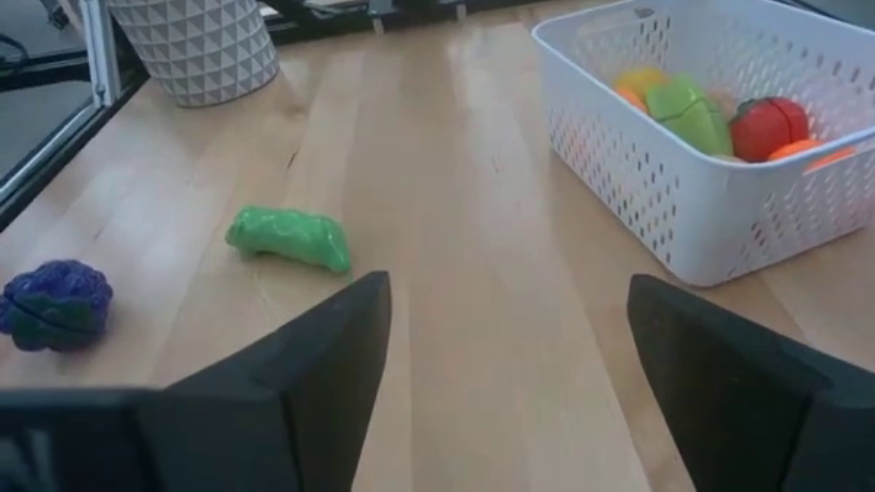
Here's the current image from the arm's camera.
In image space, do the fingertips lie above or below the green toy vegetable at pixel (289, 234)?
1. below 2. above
1.
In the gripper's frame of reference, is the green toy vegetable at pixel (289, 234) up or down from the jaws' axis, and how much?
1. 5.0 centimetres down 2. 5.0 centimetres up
1.
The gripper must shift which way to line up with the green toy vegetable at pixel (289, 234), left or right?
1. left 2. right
1.
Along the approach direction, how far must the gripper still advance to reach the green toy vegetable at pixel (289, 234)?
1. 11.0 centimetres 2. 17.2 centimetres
2.
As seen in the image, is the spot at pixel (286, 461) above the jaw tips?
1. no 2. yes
1.
